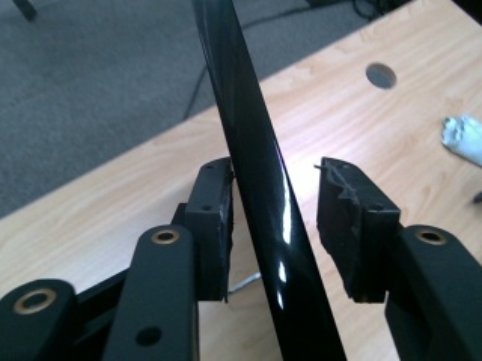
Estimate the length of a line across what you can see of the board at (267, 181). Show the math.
Real size ≈ 1.4 cm
Edges: (240, 189), (288, 175)
Size in pixels = √((288 - 240)² + (189 - 175)²) = 50 px
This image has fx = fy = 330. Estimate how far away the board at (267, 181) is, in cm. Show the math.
Depth = focal length · real size / size in pixels = 330 · 1.4 / 50 = 9.2 cm
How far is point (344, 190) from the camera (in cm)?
8.9
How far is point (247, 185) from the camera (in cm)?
9.2
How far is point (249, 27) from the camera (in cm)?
134.7
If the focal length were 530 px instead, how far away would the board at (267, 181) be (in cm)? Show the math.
Depth = focal length · real size / size in pixels = 530 · 1.4 / 50 = 14.8 cm
